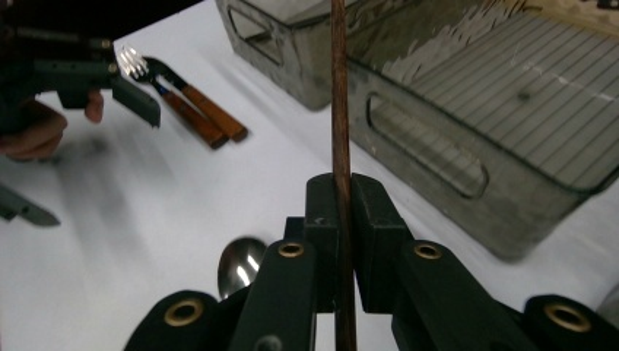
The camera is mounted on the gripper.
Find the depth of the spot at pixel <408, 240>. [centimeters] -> Around 7.3 centimeters.
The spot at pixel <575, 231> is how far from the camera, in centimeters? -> The camera is 18.4 centimeters from the spot at pixel <575, 231>.
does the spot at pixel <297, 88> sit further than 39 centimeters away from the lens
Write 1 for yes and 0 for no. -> 0
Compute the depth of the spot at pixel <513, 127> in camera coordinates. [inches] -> It's roughly 9.3 inches from the lens.
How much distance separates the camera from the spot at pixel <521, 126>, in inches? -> About 9.2 inches.
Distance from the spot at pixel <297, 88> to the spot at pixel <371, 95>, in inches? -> Close to 3.8 inches.
